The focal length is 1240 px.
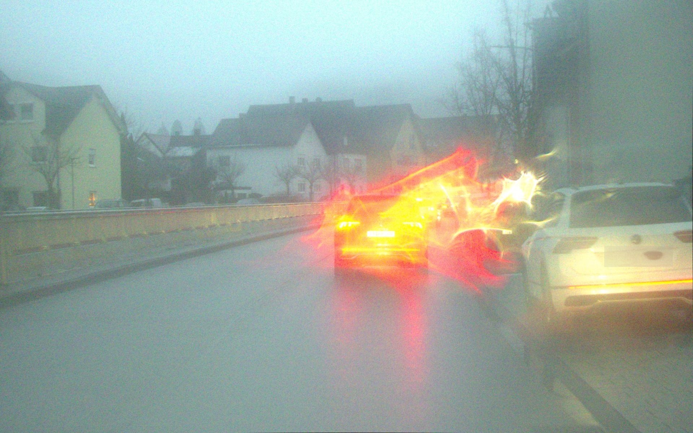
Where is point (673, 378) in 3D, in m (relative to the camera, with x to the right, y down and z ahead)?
(2.77, 1.39, 10.39)

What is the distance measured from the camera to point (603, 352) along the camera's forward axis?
1259 centimetres

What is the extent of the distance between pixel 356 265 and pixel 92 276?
4.76m

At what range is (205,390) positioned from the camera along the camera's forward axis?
32.0 feet

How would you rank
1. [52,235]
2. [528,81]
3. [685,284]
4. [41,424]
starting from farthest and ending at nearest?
[528,81]
[52,235]
[685,284]
[41,424]

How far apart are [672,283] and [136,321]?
6.35 m

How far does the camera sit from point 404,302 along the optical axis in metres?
22.6

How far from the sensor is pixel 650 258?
12949 millimetres

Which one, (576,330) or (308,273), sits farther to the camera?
(308,273)

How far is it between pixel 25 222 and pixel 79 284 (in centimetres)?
153

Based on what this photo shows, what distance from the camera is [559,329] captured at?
13.4 meters

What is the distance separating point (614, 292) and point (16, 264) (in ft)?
31.1

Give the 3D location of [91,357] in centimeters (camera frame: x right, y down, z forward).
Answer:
(-236, 134, 1153)

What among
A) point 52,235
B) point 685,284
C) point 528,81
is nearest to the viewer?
point 685,284

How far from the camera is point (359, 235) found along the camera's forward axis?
895 inches

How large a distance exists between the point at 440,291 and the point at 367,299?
134 centimetres

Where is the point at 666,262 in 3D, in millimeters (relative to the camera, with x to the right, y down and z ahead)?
(3379, 524, 12944)

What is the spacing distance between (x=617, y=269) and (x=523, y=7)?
1274 centimetres

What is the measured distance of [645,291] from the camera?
12.8m

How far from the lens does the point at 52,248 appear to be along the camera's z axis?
2144cm

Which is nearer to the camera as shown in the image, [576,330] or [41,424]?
[41,424]

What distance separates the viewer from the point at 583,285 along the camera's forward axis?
42.6 ft

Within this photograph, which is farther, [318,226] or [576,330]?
[318,226]
